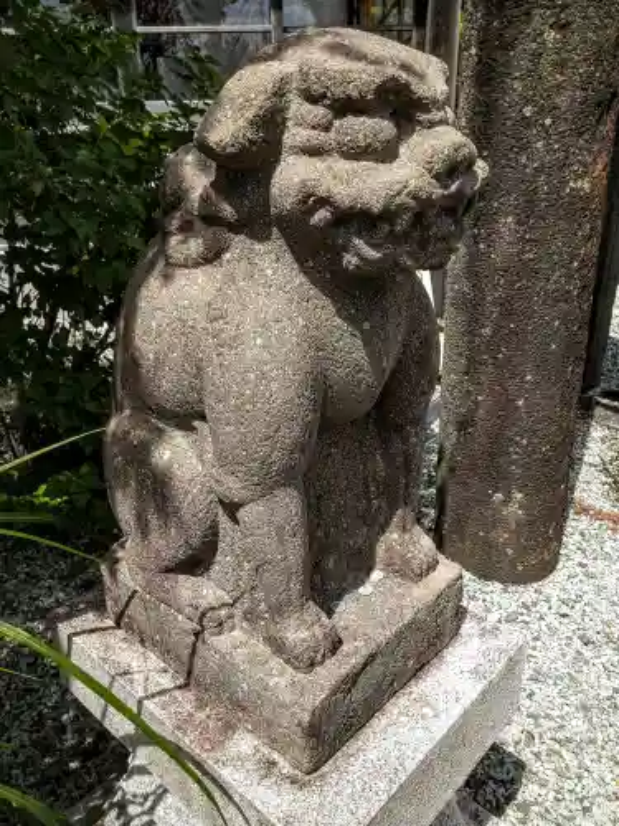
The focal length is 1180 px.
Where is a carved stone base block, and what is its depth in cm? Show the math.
Pixel: (288, 693)
Edges: (122, 626), (449, 640)
Span in the image = sqrt((449 - 122)^2 + (640 - 626)^2) = 327 px
Physical span: about 35.0 cm
Depth = focal length * physical span / span in the image = 1180 * 35.0 / 327 = 126.3 cm
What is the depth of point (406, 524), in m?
1.385
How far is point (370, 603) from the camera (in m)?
1.324
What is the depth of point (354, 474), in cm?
132.3
